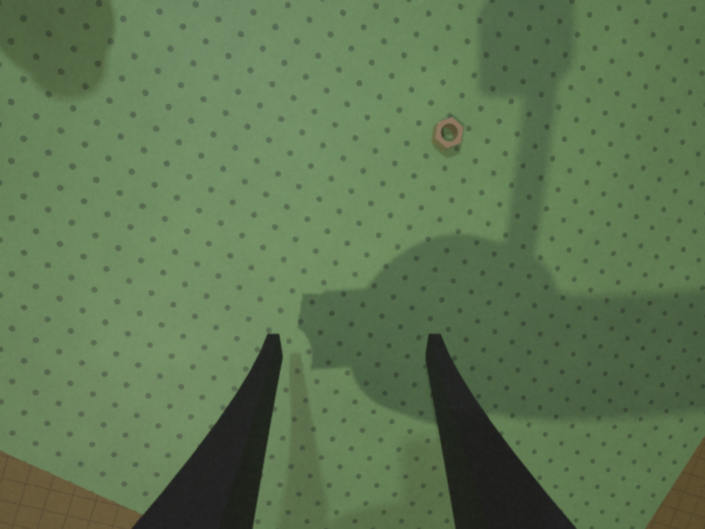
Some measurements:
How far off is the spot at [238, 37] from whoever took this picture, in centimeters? Around 16.6 cm
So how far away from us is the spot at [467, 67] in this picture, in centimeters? Around 17.7 cm
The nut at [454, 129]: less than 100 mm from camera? No
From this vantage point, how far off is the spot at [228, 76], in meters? Around 0.167 m
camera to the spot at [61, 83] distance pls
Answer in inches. Around 6.3 in
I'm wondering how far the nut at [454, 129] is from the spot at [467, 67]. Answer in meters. Around 0.032 m
